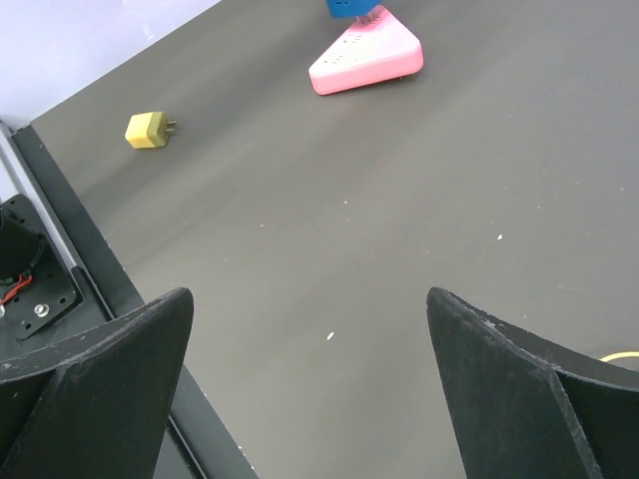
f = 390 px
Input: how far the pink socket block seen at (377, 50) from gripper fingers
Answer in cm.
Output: About 41 centimetres from the pink socket block seen at (377, 50).
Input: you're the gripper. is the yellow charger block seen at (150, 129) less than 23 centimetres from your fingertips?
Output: No.
